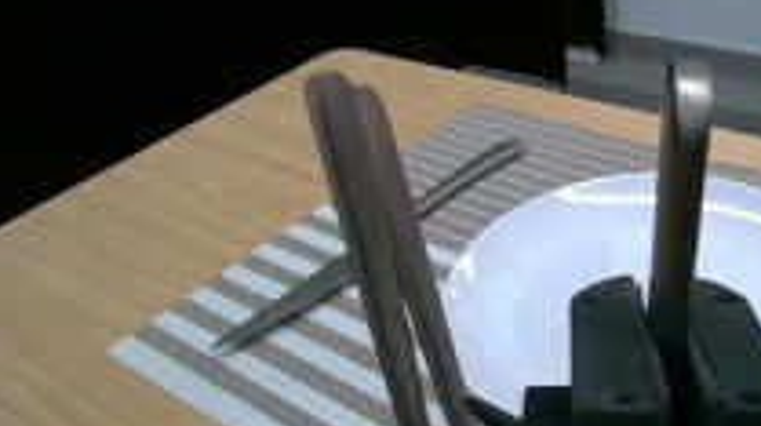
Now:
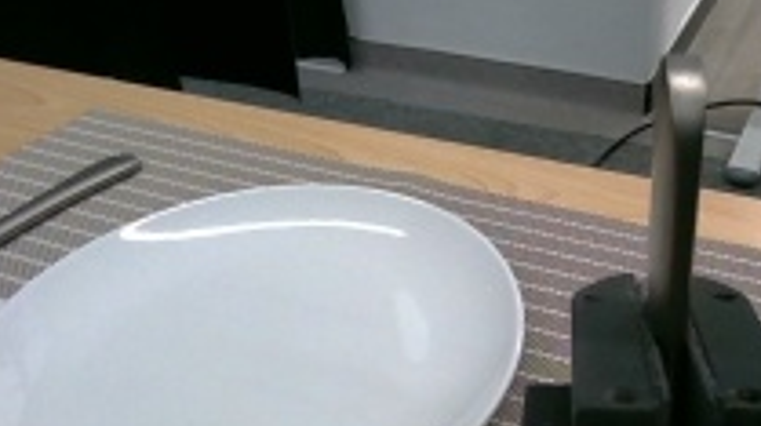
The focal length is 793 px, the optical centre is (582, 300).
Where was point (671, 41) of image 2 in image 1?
out of view
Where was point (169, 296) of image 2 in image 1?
[570, 257]
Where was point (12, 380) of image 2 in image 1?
[475, 310]
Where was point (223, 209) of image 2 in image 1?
[605, 190]
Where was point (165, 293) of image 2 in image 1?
[567, 254]
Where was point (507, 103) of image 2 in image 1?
[753, 95]
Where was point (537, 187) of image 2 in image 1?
out of view
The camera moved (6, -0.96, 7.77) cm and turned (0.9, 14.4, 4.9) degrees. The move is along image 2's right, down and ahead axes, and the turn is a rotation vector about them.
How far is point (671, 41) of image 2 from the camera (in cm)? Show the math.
Match in image 1: out of view, so can't triangulate
Estimated depth ~ 195.2 cm
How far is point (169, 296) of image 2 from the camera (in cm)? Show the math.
Match in image 1: (570, 257)
Lens distortion: small
Corrected for the turn = (570, 257) rotated by (-0.9, -14.4, -4.9) degrees = (363, 278)
Shift in x = 363 - 169 = 194 px
Pixels from centre = 363 - 582 = -219 px
Depth = (focal length * move right - pixels from centre * move ahead) / shift = (793 * 6 - (-219) * 7.77) / 194 = (4758 - (-1701.63)) / 194 = 6459.63 / 194 = 33.3 cm
